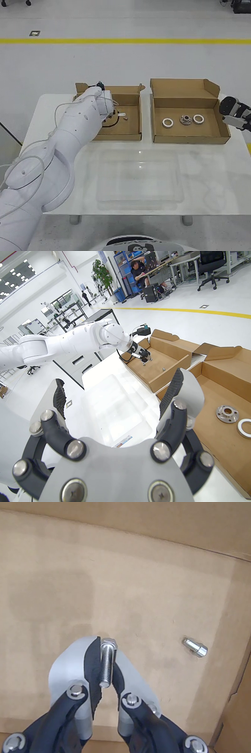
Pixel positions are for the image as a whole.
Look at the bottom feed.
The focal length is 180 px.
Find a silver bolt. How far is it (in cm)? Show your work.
Location: (106, 671)
Edges: (107, 687), (109, 637)
Size in pixels = √((109 − 107)² + (687 − 637)²) = 50 px
Real size ≈ 3.6 cm
Depth = focal length × real size ÷ size in pixels = 180 × 3.6 ÷ 50 = 13.0 cm
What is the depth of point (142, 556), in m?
0.149
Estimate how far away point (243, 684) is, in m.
0.180
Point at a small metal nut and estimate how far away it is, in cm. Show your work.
Location: (194, 647)
Edges: (182, 640), (206, 654)
Size in pixels = √((206 − 182)² + (654 − 640)²) = 28 px
Real size ≈ 2.6 cm
Depth = focal length × real size ÷ size in pixels = 180 × 2.6 ÷ 28 = 16.7 cm
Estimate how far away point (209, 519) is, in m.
0.120
